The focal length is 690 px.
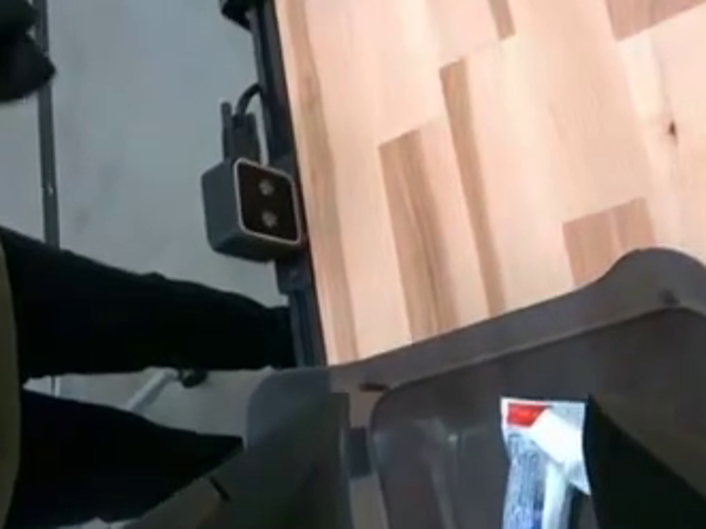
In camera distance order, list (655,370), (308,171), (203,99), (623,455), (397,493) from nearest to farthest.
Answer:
(623,455)
(655,370)
(397,493)
(308,171)
(203,99)

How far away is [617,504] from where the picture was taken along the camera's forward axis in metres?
0.088

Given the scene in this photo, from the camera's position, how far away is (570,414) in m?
0.278

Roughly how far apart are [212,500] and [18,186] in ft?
8.106

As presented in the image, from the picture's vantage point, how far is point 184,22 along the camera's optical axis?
192.5cm

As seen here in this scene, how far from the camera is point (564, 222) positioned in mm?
313

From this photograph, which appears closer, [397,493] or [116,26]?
[397,493]

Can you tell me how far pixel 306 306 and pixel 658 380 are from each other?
193 mm

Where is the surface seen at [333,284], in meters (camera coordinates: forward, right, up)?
(0.384, -0.010, -0.012)

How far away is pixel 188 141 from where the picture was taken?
6.019 feet

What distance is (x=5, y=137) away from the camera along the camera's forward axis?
2380mm

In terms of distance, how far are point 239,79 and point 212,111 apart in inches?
4.45

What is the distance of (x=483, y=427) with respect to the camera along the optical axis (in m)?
0.316

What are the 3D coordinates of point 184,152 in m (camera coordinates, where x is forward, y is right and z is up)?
(1.840, -0.430, 0.286)

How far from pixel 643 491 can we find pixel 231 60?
1.822m

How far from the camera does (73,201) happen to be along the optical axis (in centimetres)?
209.8

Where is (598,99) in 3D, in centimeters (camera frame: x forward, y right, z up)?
(31.3, 11.2, 7.5)

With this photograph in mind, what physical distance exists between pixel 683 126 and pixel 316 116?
204 millimetres

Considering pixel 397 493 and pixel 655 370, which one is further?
pixel 397 493

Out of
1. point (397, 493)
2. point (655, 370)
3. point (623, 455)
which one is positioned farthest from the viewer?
point (397, 493)

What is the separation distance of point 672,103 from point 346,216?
0.175 meters

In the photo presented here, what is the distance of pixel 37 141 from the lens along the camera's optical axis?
7.423 ft
